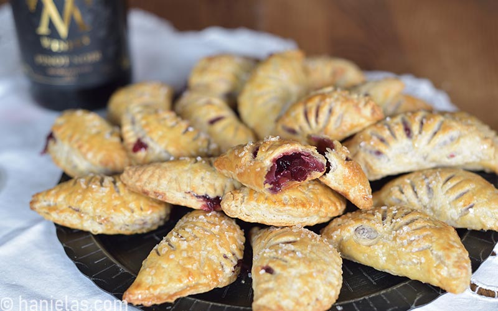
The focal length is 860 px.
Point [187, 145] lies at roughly 559mm from the camera.
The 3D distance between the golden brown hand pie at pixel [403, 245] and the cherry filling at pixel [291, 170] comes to 75mm.
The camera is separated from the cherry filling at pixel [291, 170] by 484mm.
